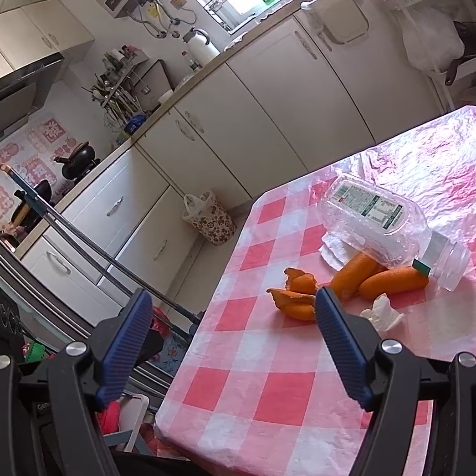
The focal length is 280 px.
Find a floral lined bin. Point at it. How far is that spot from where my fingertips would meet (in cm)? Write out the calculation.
Where the fingertips would meet: pixel (235, 299), depth ≈ 12.9 cm
Floral lined bin: pixel (210, 217), depth ≈ 150.8 cm
Forward = object depth − fingertip depth = 150.8 − 12.9 = 137.9 cm
Right of the fingertips ≈ -12.7 cm
Down from the fingertips ≈ -5.7 cm
Distance = √(forward² + right² + down²) = √(137.9² + (-12.7)² + (-5.7)²) = 138.6 cm
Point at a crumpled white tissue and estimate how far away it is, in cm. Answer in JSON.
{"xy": [382, 313], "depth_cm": 21.6}
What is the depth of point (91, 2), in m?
1.40
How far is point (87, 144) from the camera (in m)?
1.51
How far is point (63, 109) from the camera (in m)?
1.74
